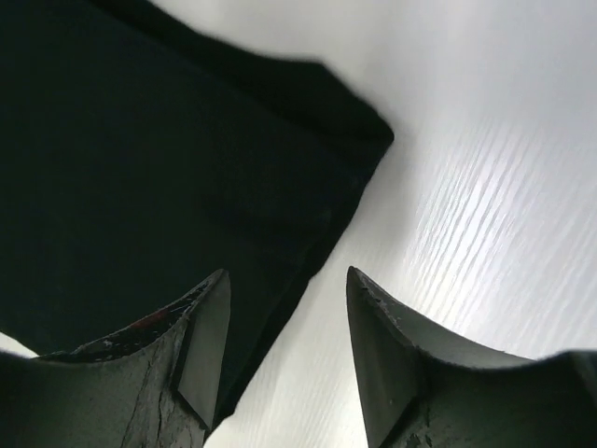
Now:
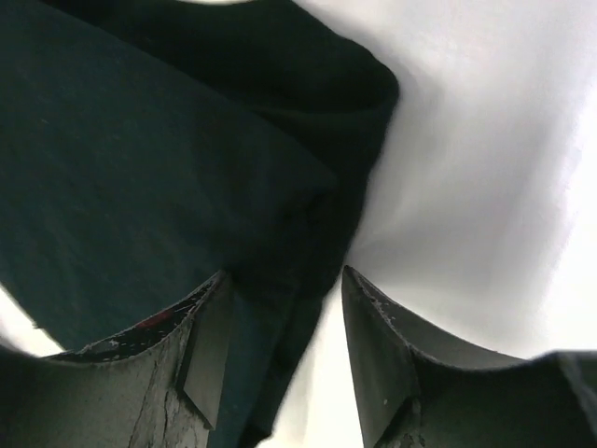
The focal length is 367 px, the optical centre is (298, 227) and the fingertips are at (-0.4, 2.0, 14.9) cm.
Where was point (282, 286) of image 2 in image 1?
[286, 264]
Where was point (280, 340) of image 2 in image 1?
[273, 312]
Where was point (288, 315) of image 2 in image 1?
[287, 289]
